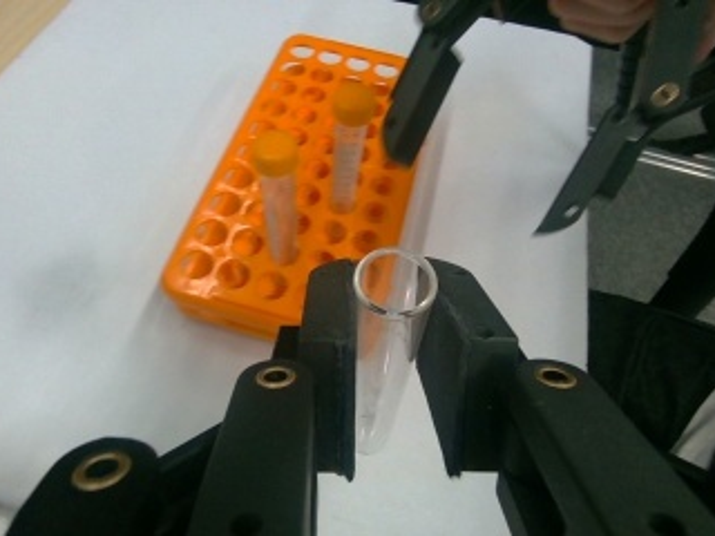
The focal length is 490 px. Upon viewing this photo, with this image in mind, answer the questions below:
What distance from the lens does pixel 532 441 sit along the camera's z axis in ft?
0.210

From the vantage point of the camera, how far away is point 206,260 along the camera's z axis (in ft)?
0.915

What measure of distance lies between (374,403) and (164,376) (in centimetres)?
21.3

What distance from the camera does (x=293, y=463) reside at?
55 millimetres

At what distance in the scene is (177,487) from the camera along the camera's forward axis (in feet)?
0.200

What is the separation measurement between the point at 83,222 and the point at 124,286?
6.4 centimetres

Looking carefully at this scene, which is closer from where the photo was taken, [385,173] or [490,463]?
[490,463]

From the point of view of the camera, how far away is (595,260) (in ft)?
3.858

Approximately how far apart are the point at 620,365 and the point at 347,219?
0.961 ft

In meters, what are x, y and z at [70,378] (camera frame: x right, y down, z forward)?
(-0.172, 0.066, 0.283)

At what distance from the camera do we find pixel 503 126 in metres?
0.416

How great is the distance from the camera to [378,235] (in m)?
0.294

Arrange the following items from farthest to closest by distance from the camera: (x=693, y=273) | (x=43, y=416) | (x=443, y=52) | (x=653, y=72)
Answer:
1. (x=693, y=273)
2. (x=43, y=416)
3. (x=443, y=52)
4. (x=653, y=72)

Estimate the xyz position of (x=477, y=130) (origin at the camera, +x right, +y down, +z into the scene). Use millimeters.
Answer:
(100, -116, 412)

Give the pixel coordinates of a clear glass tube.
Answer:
(383, 345)

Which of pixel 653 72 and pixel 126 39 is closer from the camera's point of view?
pixel 653 72

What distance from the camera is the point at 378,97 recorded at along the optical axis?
0.358 m

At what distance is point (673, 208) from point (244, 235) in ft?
4.379
